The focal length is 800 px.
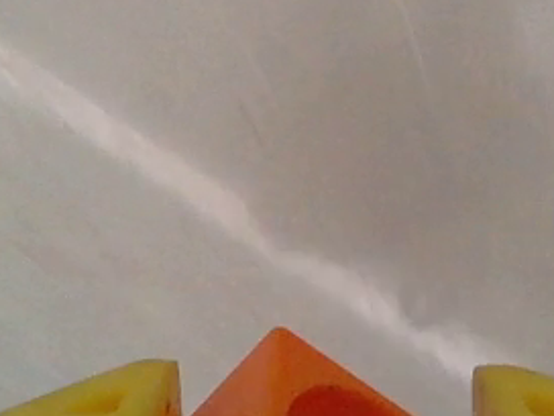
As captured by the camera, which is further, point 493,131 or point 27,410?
point 493,131

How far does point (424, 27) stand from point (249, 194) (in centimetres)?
4.3

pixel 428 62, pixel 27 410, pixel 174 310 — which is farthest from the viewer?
pixel 174 310

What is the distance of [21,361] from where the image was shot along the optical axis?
6.45 inches

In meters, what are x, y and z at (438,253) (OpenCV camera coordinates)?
(0.029, 0.008, 0.141)

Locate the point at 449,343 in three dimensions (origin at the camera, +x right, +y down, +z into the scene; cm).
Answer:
(3.1, 2.4, 14.7)

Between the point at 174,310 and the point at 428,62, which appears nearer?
the point at 428,62

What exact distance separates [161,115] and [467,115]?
53mm

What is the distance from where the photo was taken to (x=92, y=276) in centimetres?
15.5

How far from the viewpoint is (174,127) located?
0.143m

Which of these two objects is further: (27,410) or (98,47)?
(98,47)

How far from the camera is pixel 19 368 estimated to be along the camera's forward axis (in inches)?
6.47

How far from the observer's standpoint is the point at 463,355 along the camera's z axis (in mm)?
147

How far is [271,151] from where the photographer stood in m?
0.141

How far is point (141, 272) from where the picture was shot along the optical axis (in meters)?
0.153

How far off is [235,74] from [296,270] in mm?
37

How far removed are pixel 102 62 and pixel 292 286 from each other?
2.07 inches

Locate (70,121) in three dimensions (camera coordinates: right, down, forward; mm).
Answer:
(-37, -16, 146)

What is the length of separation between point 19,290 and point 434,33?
3.63 inches

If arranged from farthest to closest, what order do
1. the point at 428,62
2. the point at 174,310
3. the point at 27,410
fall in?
the point at 174,310 → the point at 428,62 → the point at 27,410

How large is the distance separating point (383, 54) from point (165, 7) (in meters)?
0.038

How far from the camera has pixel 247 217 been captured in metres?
0.146

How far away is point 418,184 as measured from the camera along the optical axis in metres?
0.138
